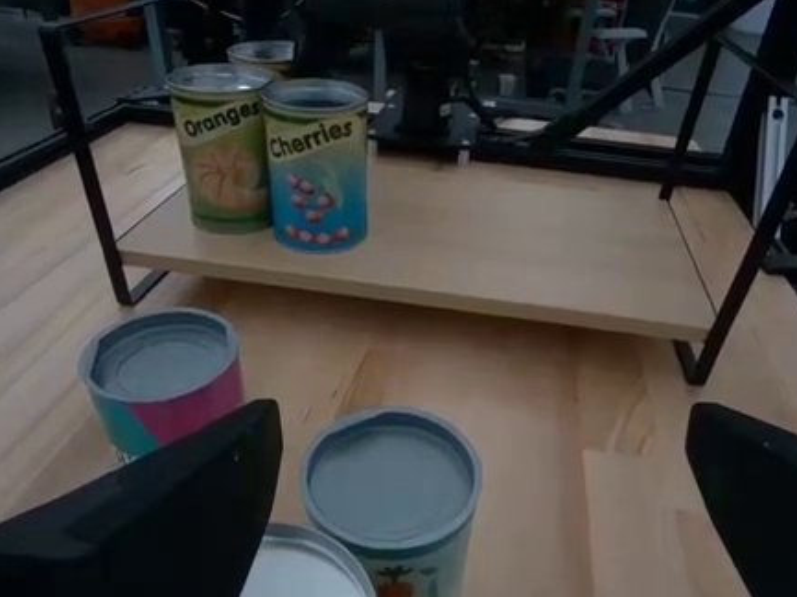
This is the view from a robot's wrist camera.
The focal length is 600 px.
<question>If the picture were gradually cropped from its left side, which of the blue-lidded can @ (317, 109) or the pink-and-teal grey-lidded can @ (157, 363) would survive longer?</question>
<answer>The blue-lidded can.</answer>
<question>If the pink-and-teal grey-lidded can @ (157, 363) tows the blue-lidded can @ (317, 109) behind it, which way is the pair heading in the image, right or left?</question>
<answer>Left.</answer>
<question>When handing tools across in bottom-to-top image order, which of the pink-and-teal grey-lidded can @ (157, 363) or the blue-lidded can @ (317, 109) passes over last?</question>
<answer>The blue-lidded can.</answer>
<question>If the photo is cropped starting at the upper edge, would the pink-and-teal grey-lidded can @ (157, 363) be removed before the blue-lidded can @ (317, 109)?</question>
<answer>No.</answer>
